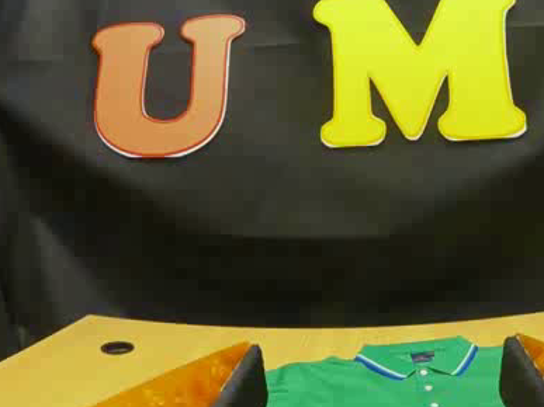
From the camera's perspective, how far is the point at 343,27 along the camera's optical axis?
678 millimetres

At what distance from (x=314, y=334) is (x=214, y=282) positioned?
8.22 inches

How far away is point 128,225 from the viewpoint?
814mm

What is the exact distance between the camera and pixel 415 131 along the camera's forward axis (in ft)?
2.202

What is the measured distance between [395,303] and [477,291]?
14.1 centimetres

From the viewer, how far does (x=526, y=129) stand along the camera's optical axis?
611 millimetres

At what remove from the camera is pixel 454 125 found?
25.53 inches

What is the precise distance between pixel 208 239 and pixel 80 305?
0.356 m

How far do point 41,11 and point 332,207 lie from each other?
76.4cm

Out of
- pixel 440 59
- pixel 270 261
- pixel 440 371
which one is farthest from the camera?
pixel 270 261

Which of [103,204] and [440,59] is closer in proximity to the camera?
[440,59]

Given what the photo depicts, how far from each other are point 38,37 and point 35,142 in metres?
0.247

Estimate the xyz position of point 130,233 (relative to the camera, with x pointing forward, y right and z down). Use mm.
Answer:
(818, -268, 69)

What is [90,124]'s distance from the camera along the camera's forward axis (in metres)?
0.801

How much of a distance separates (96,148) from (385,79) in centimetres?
54.2

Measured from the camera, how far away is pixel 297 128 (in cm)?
72.3

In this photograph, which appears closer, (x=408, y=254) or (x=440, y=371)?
(x=440, y=371)

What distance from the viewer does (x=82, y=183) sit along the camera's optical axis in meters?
0.817

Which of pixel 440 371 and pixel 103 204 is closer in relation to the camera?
pixel 440 371

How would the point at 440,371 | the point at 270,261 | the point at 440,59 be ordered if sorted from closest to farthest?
the point at 440,371, the point at 440,59, the point at 270,261

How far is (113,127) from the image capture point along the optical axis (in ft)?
2.602

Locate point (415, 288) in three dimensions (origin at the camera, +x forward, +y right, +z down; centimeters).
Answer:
(71.8, 23.2, 16.8)

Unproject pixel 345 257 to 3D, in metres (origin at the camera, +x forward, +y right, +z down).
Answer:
(0.733, 0.117, 0.103)
